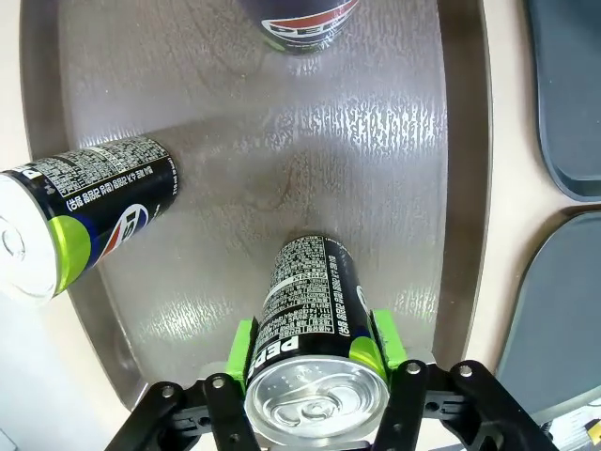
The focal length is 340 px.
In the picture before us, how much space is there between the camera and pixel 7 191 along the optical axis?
0.275 feet

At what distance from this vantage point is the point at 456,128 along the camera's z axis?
18.3 centimetres

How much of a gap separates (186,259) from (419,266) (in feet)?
0.512

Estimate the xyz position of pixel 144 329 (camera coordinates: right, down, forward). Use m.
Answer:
(-0.124, 0.079, 0.243)

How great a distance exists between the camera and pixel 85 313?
0.714 ft

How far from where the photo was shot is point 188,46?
0.171m

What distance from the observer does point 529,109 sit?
181mm

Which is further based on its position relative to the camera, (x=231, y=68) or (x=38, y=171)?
(x=231, y=68)

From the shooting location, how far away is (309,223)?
0.208m

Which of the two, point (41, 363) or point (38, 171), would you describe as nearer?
point (38, 171)

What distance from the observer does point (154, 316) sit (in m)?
0.237

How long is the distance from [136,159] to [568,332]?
37.8 cm

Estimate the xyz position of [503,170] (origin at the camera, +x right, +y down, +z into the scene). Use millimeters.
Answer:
(135, -39, 196)

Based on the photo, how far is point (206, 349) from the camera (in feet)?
0.810

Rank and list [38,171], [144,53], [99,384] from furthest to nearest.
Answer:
[99,384], [144,53], [38,171]

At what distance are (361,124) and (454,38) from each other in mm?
79

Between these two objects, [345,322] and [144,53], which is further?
[144,53]

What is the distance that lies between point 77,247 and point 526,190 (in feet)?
0.848

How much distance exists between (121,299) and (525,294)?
317 mm

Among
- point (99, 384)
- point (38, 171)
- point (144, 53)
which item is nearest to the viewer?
point (38, 171)

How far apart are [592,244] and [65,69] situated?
0.426m

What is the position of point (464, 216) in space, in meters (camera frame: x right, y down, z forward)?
(0.103, -0.008, 0.197)

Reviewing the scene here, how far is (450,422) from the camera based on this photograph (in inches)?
3.66
